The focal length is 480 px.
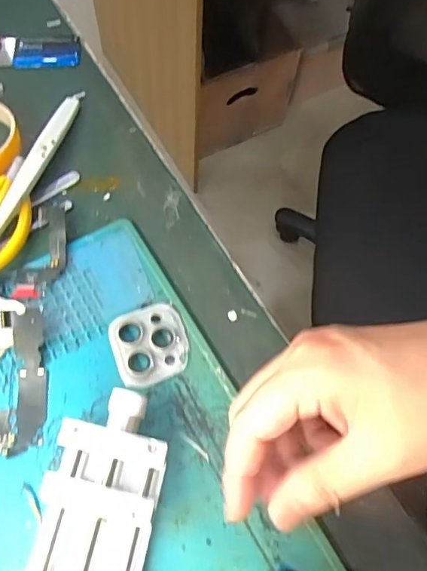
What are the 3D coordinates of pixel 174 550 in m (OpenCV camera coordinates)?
(-0.021, 0.141, 0.251)

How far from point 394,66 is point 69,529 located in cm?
81.6

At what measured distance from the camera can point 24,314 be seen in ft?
0.93

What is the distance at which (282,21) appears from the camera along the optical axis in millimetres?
1260

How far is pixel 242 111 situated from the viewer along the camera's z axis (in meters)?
1.25

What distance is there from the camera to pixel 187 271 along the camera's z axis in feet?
1.06

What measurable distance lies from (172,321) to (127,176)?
0.12m

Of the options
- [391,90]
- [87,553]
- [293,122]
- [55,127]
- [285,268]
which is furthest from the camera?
[293,122]

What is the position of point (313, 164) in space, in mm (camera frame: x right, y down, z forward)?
(267, -326, 1314)

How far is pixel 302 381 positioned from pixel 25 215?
0.721ft

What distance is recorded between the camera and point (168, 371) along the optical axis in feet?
0.94

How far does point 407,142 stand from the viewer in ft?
2.88

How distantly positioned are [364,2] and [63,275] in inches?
25.42

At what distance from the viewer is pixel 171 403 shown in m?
0.28

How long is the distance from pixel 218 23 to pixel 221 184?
1.236ft

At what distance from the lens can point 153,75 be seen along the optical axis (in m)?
1.05

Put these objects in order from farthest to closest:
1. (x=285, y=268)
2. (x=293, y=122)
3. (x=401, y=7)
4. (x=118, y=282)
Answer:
1. (x=293, y=122)
2. (x=285, y=268)
3. (x=401, y=7)
4. (x=118, y=282)

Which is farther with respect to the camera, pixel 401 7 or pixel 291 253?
pixel 291 253

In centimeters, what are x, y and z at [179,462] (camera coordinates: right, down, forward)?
(-1.9, 10.0, 26.8)

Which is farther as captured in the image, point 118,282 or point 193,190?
point 193,190

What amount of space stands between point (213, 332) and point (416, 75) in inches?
27.69

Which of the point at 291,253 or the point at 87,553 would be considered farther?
the point at 291,253

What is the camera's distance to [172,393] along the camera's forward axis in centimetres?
28.4
